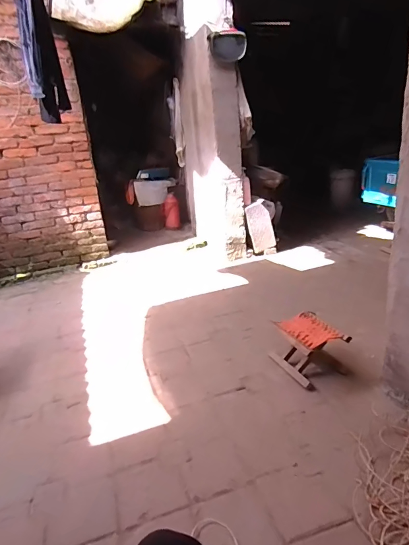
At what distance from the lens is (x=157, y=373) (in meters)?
1.75

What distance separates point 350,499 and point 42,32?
206.9 cm

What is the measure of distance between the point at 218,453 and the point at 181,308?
1.18 m

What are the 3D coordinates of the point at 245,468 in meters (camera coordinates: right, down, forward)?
(0.135, 0.639, 1.222)

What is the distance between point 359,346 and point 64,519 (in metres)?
1.38

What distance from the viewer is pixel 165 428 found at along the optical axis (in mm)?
1430

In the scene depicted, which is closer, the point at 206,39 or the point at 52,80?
the point at 52,80

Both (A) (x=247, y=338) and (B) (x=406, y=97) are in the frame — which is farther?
(A) (x=247, y=338)

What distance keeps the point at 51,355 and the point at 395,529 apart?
1668mm

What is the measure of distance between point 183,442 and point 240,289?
4.614 feet

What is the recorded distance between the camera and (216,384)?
5.442 ft

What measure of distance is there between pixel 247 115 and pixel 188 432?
2234 mm

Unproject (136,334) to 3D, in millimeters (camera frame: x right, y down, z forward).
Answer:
(-401, 366, 2219)

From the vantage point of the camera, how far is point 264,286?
2615mm

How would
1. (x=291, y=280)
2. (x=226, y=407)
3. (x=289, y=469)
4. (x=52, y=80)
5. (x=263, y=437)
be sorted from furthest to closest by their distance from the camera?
(x=291, y=280), (x=52, y=80), (x=226, y=407), (x=263, y=437), (x=289, y=469)

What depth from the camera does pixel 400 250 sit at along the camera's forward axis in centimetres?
124.9

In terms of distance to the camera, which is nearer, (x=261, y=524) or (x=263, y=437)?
(x=261, y=524)

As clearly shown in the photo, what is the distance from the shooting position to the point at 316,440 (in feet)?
4.28

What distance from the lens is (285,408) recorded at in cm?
148.9

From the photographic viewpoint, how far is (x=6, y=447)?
1.41 m

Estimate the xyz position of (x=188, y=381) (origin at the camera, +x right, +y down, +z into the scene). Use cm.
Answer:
(-7.3, 49.1, 168.0)

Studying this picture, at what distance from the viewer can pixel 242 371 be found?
1727mm

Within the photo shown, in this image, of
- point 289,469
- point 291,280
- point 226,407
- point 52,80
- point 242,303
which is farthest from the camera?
point 291,280
